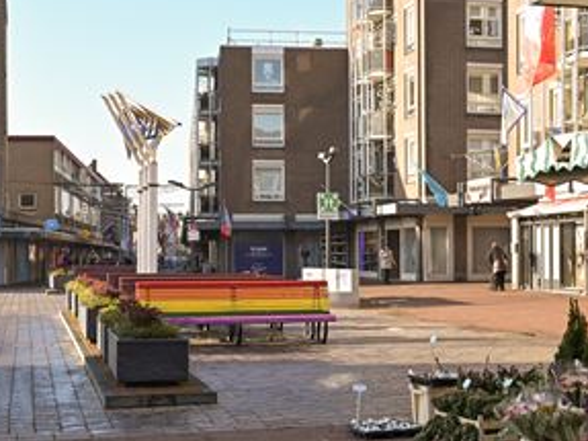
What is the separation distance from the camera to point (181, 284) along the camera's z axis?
20.5 m

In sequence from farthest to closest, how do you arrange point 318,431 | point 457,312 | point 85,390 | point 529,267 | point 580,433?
point 529,267 → point 457,312 → point 85,390 → point 318,431 → point 580,433

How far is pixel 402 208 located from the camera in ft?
179

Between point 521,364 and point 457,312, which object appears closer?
point 521,364

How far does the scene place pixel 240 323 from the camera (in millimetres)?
20039

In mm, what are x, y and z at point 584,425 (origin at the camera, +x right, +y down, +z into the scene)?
(1969, 1390, 7966)

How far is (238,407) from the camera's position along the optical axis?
1281cm

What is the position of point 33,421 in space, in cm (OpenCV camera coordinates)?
(-257, 200, 1225)

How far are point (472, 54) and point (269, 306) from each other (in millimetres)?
37100

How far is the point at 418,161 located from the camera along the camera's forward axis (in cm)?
5609

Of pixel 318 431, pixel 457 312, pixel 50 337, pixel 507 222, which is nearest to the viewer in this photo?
pixel 318 431

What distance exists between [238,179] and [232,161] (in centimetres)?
116

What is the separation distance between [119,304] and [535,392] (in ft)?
31.2

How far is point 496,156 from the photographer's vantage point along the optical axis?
49791 millimetres

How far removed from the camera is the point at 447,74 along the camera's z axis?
5522 centimetres

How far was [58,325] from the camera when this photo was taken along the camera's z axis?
28175 millimetres

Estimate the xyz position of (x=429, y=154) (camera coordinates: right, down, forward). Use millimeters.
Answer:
(6255, -3033, 54981)

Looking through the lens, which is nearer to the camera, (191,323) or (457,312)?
(191,323)

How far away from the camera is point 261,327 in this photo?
24.0 m

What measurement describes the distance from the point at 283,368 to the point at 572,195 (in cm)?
2365

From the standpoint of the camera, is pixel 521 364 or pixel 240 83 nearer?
pixel 521 364

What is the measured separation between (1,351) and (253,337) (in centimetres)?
434

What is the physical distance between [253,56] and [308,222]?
35.1 feet
